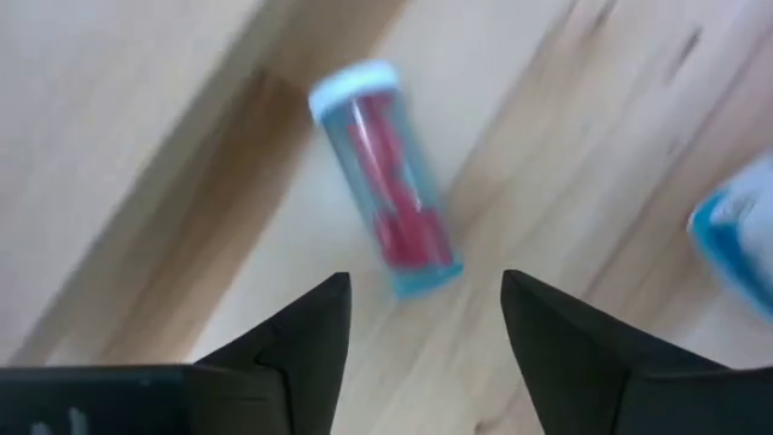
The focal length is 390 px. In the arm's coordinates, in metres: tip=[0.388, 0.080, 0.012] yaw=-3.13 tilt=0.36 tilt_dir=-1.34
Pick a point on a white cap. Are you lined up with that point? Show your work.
White cap: at (366, 83)
Going straight down, the gripper lands at: (426, 283)
Gap right in the picture: about -0.015 m
Gap up in the picture: about 0.057 m
Picture right, in the arm's axes = (cos(yaw), sin(yaw)) = (cos(-3.13), sin(-3.13)) = (-1.000, -0.012)
Picture up, in the arm's axes = (-sin(yaw), cos(yaw)) = (0.012, -1.000)
Move = gap right * picture right + gap up * picture up = -0.015 * (-1.000, -0.012) + 0.057 * (0.012, -1.000) = (0.016, -0.057) m
New position = tip + move = (0.388, 0.080) + (0.016, -0.057) = (0.404, 0.023) m
Distance to move = sqrt(0.016^2 + (-0.057)^2) = 0.059 m
Lined up (within 0.02 m)? 0.059 >= 0.02, so no
